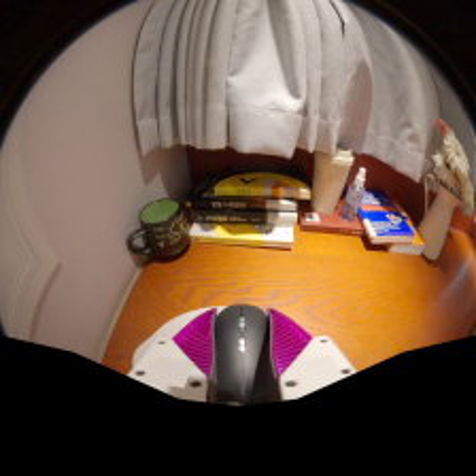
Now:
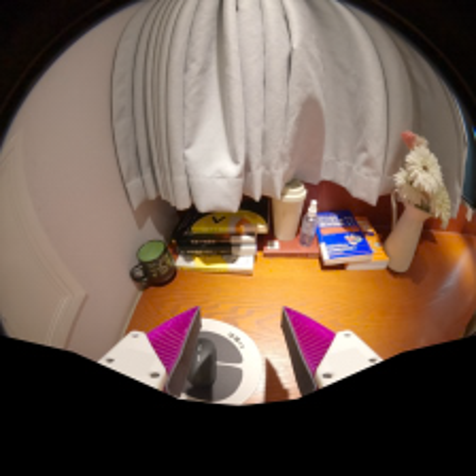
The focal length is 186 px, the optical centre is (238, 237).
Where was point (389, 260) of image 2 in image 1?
[425, 245]
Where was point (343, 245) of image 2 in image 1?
[386, 223]
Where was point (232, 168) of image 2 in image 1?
[291, 102]
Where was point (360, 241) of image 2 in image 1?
[400, 221]
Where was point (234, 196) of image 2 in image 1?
[292, 135]
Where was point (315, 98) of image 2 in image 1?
[367, 65]
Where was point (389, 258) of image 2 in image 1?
[425, 243]
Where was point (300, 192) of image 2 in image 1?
[348, 156]
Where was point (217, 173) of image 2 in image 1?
[271, 104]
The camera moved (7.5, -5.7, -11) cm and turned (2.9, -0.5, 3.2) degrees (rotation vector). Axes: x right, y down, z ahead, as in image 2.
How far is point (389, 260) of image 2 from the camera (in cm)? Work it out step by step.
Match in image 1: (425, 245)
Lens distortion: too large to triangulate
Depth ≈ 40.7 cm
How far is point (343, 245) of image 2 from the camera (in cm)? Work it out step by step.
Match in image 1: (386, 223)
Lens distortion: too large to triangulate
Depth ≈ 44.5 cm
